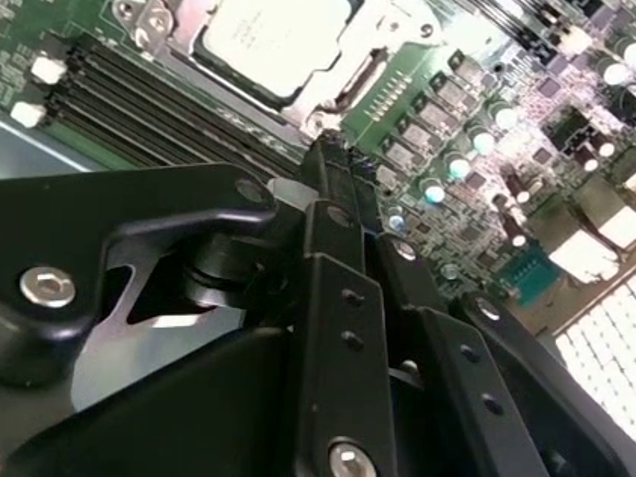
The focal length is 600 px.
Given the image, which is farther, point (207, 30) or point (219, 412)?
point (207, 30)

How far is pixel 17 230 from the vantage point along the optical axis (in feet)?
0.25

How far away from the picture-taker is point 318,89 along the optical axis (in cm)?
22.2

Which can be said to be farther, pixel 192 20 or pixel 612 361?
pixel 612 361

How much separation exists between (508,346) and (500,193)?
0.16 m

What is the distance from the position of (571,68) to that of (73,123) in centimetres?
19.3

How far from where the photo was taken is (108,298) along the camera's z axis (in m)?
0.09

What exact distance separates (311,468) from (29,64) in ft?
0.70

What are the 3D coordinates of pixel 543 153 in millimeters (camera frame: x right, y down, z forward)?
(91, -35, 246)

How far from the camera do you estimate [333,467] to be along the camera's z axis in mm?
63

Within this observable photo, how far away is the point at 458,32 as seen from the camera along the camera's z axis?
21.8 centimetres

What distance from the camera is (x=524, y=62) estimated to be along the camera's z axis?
0.23m

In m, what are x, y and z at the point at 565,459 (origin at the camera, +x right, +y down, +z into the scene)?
(0.039, 0.035, 0.096)

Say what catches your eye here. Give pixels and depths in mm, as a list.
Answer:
- cpu [269,21]: 206 mm

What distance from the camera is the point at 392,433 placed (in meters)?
0.07

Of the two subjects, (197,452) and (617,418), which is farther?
(617,418)

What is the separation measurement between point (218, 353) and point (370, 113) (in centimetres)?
17.2

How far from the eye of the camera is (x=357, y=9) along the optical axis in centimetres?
20.7
